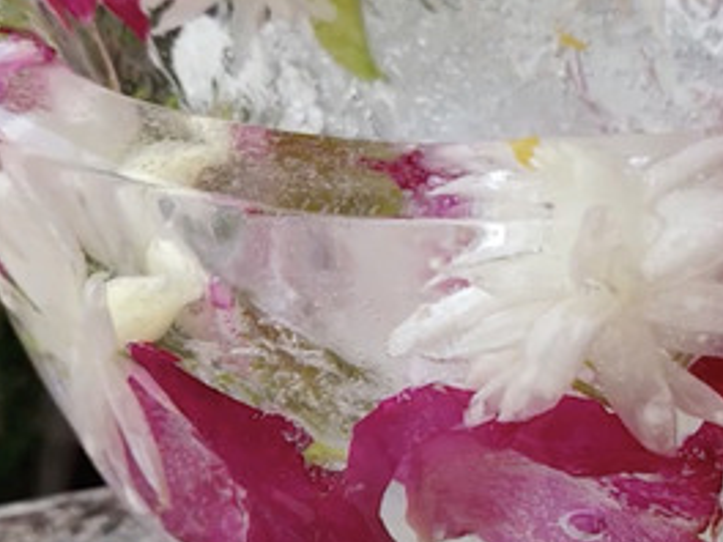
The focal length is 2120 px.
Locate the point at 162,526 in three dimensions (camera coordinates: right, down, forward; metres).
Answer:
(-0.04, 0.05, 0.41)

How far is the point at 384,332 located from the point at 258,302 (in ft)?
0.07

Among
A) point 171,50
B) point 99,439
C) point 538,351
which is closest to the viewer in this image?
point 538,351

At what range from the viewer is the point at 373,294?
0.35 m

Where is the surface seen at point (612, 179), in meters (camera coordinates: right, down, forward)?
(0.04, -0.01, 0.34)

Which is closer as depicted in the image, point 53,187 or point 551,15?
point 53,187

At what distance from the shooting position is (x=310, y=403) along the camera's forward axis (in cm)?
36

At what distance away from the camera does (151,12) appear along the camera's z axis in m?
0.50

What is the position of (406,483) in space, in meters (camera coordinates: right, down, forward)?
(0.01, 0.04, 0.36)

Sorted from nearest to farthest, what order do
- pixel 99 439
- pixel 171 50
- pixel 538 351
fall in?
pixel 538 351 → pixel 99 439 → pixel 171 50

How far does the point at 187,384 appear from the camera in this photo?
0.37 m

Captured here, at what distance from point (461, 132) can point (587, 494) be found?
8.4 inches

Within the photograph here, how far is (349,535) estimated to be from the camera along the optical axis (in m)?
0.37

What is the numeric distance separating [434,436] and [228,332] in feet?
0.13

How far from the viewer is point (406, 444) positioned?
0.35 meters

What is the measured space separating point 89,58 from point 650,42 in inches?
6.3

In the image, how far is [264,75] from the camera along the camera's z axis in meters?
0.53

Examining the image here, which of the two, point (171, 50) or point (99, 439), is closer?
point (99, 439)

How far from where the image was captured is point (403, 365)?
0.35m

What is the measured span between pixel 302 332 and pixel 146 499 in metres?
0.06

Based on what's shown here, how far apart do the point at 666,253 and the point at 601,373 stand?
2 centimetres

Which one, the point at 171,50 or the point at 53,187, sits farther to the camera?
the point at 171,50

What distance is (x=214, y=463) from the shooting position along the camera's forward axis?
0.38m
